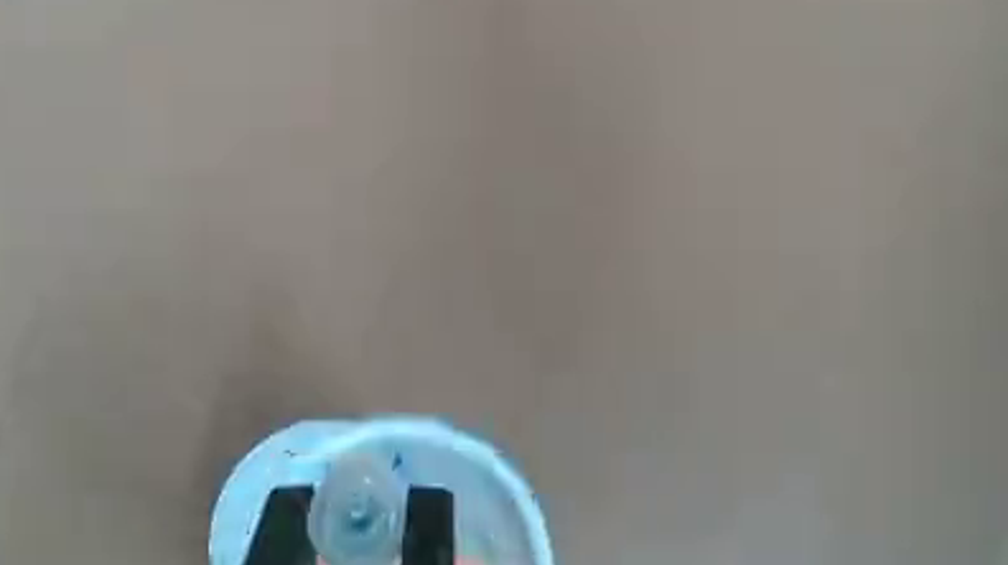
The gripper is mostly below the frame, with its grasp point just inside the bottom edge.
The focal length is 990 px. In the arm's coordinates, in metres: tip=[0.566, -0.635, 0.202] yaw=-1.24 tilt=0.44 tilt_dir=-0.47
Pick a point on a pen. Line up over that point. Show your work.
Pen: at (357, 515)
Spot straight below the gripper: (364, 543)
Gap right in the picture ≈ -0.002 m
Gap up in the picture ≈ 0.005 m
Picture right, in the arm's axes = (cos(yaw), sin(yaw)) = (cos(-1.24), sin(-1.24)) = (0.325, -0.946)
Picture up, in the arm's axes = (-sin(yaw), cos(yaw)) = (0.946, 0.325)
Move = gap right × picture right + gap up × picture up = -0.002 × (0.325, -0.946) + 0.005 × (0.946, 0.325) = (0.004, 0.004) m
Target = tip + move = (0.566, -0.635) + (0.004, 0.004) = (0.570, -0.631) m
Distance to move = √(0.004² + 0.004²) = 0.006 m
Lined up already (within 0.02 m)? 0.006 < 0.02, so yes
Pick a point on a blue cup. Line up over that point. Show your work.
Blue cup: at (505, 530)
Spot straight below the gripper: (364, 543)
Gap right in the picture ≈ 0.045 m
Gap up in the picture ≈ -0.006 m
Picture right, in the arm's axes = (cos(yaw), sin(yaw)) = (cos(-1.24), sin(-1.24)) = (0.325, -0.946)
Picture up, in the arm's axes = (-sin(yaw), cos(yaw)) = (0.946, 0.325)
Move = gap right × picture right + gap up × picture up = 0.045 × (0.325, -0.946) + (-0.006) × (0.946, 0.325) = (0.009, -0.045) m
Target = tip + move = (0.566, -0.635) + (0.009, -0.045) = (0.575, -0.680) m
Distance to move = √(0.009² + (-0.045)²) = 0.046 m
Lined up already (within 0.02 m)? 0.046 ≥ 0.02, so no
